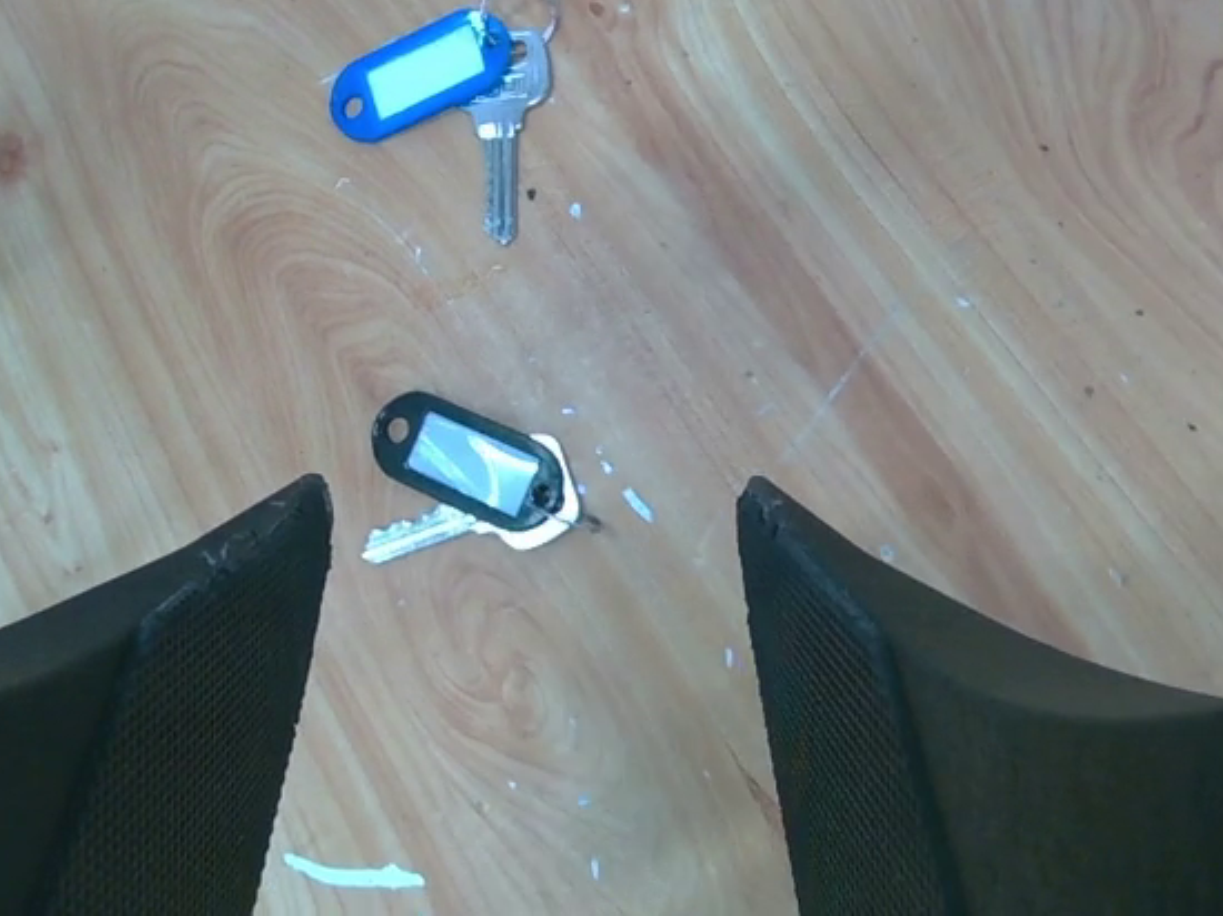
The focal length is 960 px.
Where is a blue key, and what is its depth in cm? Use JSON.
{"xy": [443, 61], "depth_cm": 23.4}
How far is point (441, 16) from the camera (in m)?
0.241
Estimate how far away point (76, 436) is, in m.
0.246
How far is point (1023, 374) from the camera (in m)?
0.202
